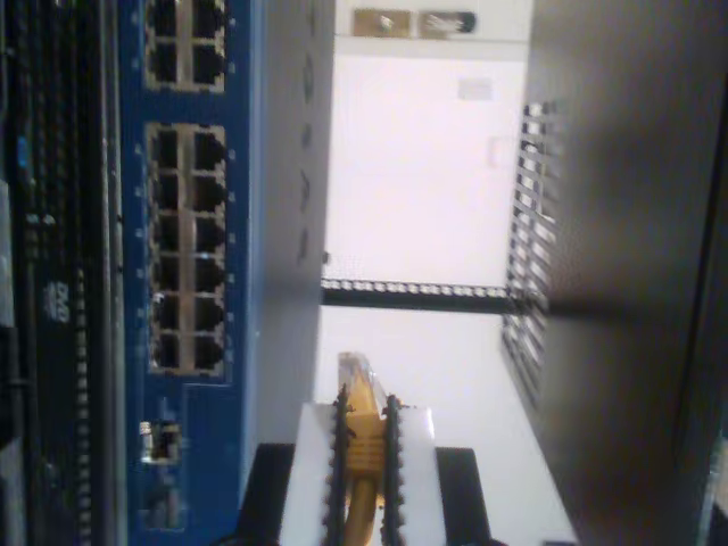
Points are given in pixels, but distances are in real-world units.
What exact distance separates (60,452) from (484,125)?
2996 millimetres

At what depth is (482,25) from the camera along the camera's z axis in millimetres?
3197

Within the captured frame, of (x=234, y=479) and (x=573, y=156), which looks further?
(x=573, y=156)

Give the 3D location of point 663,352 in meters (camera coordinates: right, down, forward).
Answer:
(0.111, 0.031, 0.265)

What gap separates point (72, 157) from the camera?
22.4 centimetres

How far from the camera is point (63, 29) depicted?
216mm

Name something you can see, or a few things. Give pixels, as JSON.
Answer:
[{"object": "yellow-orange cable", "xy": [364, 425]}]

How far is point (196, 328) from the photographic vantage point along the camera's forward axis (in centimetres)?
24.5

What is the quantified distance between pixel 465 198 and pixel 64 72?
9.327ft

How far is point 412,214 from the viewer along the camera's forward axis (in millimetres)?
3014

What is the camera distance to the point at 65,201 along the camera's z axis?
226mm

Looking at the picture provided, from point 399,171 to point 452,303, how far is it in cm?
218.9

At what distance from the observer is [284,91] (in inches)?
10.81

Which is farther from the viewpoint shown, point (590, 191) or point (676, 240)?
point (590, 191)

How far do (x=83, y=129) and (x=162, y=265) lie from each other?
51mm

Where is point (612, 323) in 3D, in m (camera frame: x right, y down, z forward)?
(0.113, 0.025, 0.327)

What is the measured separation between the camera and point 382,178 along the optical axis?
3.09m

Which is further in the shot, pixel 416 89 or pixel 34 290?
pixel 416 89
